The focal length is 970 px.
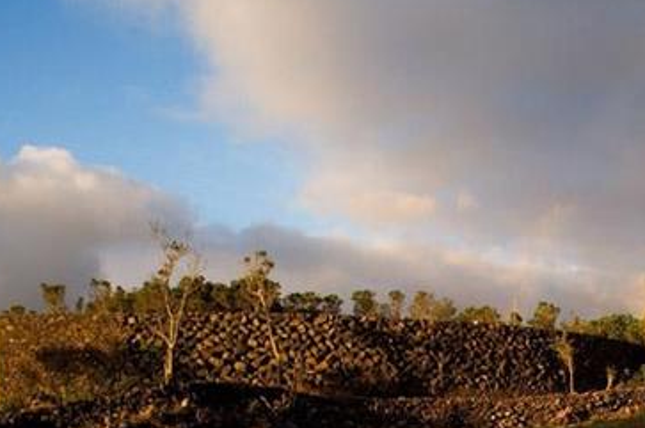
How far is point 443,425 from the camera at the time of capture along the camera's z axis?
24.3 meters

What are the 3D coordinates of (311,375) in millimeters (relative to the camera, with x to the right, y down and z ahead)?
(-308, 4920, 29858)

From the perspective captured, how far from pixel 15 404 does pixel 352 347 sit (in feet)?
32.8

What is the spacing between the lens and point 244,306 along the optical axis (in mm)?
36774

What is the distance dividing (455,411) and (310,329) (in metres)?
7.17

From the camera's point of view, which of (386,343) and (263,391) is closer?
(263,391)

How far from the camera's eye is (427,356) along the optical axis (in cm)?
3133

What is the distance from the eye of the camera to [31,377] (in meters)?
28.9

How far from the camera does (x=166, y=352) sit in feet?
98.1

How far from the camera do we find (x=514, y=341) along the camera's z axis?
108 ft

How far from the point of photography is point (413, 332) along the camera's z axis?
31816mm

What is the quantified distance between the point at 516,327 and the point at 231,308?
33.5ft

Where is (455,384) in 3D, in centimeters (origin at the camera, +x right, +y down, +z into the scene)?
(426, 545, 3098)

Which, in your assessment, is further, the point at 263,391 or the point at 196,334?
the point at 196,334

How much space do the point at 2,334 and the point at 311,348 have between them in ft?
29.8

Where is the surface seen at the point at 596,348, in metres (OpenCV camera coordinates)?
(9.94, 4.92, 34.84)

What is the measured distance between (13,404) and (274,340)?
309 inches

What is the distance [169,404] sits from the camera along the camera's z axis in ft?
75.5

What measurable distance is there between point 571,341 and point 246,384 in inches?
526

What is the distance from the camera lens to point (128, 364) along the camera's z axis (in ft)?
96.1
